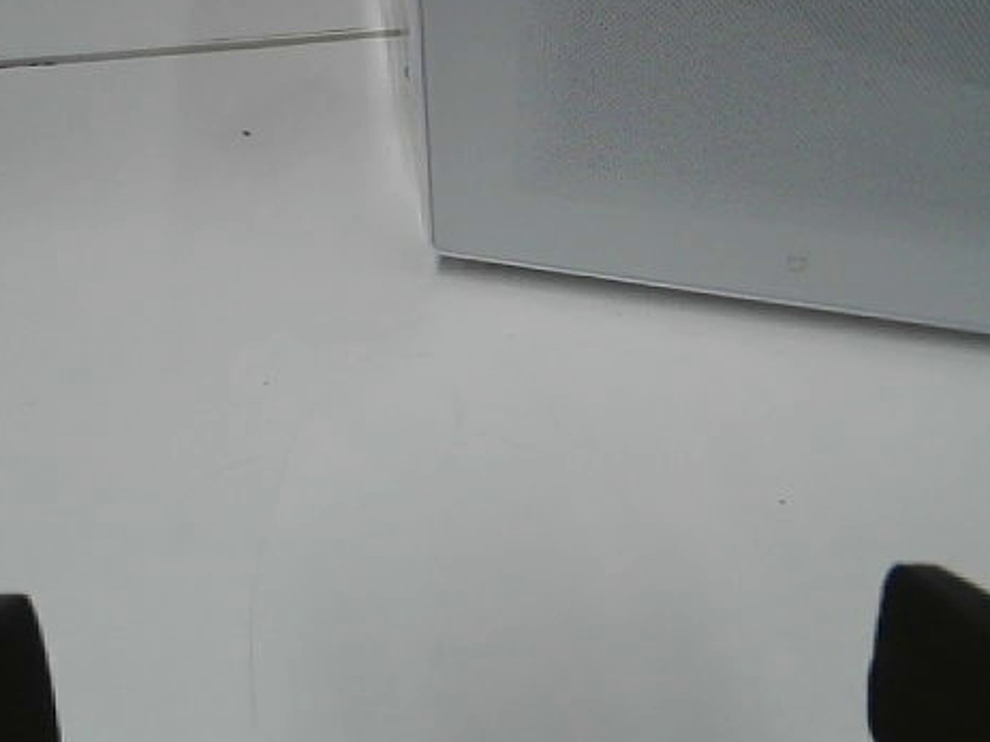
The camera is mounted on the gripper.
[INFO] EE-frame delta to the microwave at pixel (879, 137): right: 0.166 meters, then up: 0.030 meters, then forward: 0.320 meters
